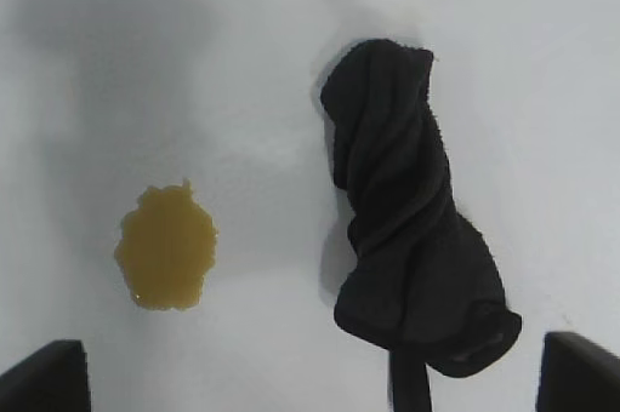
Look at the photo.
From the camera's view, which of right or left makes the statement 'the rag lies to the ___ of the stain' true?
right
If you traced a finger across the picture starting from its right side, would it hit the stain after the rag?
yes
